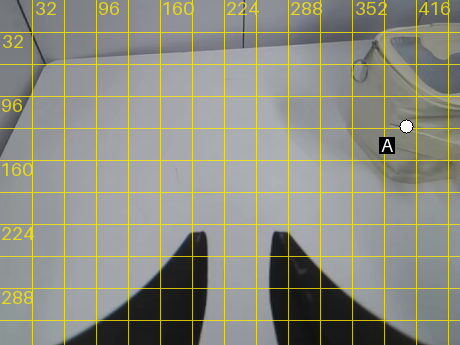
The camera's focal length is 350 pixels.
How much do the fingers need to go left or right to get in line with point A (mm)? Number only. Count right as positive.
193

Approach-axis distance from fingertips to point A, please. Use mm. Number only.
288

